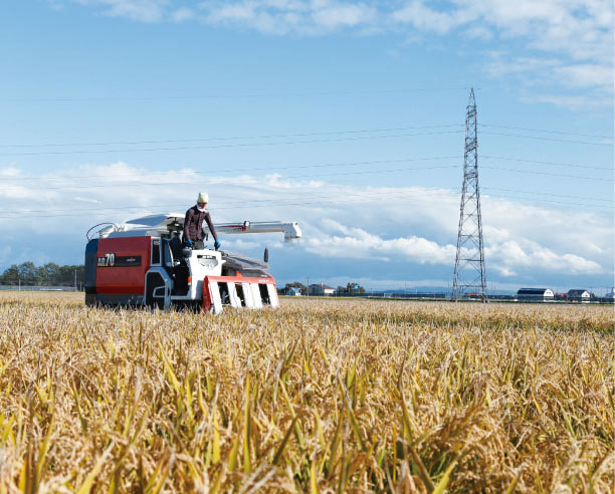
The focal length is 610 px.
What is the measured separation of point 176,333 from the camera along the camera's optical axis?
653 centimetres

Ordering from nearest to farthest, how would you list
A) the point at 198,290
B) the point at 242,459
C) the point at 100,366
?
the point at 242,459 → the point at 100,366 → the point at 198,290

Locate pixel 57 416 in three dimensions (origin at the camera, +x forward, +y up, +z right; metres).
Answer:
(2.99, -0.83, -1.22)

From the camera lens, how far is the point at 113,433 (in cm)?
212

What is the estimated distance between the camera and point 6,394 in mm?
3746

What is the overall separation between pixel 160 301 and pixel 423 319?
6008 mm

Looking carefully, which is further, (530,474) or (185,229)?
(185,229)

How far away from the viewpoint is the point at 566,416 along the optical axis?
337 centimetres

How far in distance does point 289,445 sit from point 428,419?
0.92 m

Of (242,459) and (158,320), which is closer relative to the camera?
(242,459)

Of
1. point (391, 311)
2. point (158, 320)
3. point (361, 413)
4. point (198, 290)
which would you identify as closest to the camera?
point (361, 413)

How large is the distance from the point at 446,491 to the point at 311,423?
77cm

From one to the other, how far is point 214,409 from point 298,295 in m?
68.0

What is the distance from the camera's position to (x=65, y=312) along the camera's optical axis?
35.6ft

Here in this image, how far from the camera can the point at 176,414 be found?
10.2 feet

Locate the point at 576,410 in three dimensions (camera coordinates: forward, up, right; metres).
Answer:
(3.88, -1.03, 1.70)

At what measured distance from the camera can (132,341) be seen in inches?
225

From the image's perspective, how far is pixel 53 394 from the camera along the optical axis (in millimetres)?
3535

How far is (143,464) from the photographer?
2.15 meters

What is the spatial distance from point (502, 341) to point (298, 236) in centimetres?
1150

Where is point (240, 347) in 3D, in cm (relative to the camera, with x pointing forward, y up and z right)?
(485, -80, -53)

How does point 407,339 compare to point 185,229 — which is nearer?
point 407,339

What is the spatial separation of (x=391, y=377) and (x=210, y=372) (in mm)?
1151
